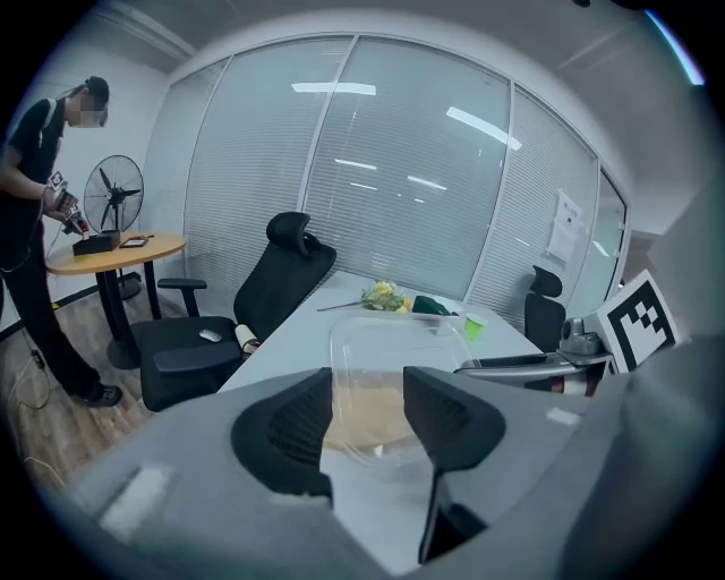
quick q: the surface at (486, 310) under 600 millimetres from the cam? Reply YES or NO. NO.
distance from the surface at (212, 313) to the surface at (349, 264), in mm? Around 1231 millimetres.
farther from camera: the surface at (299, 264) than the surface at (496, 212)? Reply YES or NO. NO.
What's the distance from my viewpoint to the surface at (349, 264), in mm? Around 945 millimetres.
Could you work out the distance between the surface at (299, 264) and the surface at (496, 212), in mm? Around 1089 millimetres.
